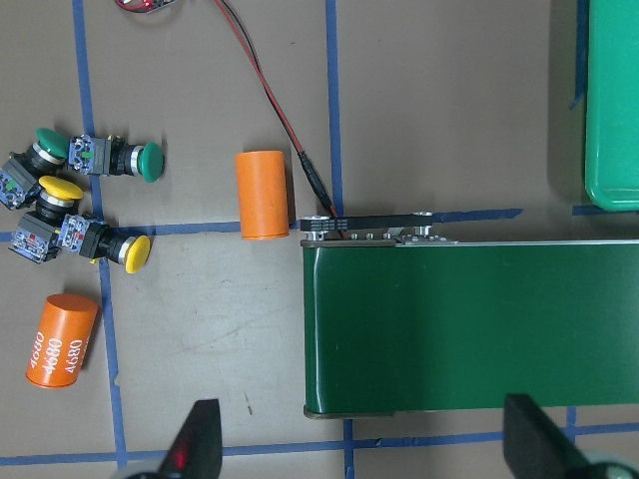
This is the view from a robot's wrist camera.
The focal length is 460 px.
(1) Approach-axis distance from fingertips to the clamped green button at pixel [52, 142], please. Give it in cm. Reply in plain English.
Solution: Approximately 29.6 centimetres.
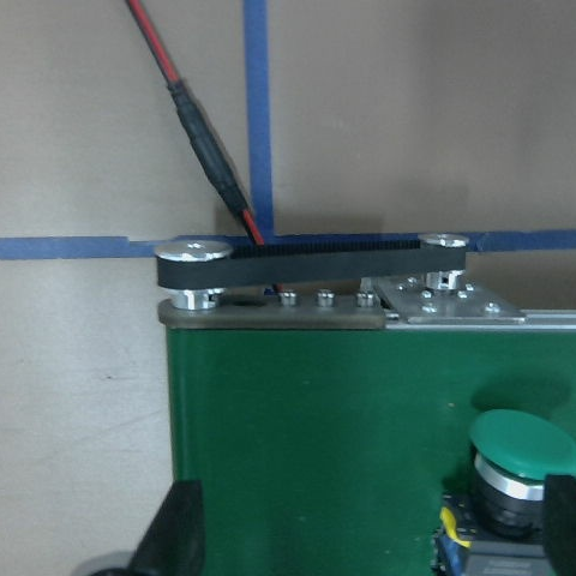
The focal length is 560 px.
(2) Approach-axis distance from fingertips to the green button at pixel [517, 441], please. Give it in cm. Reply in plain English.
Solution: Approximately 4.4 centimetres.
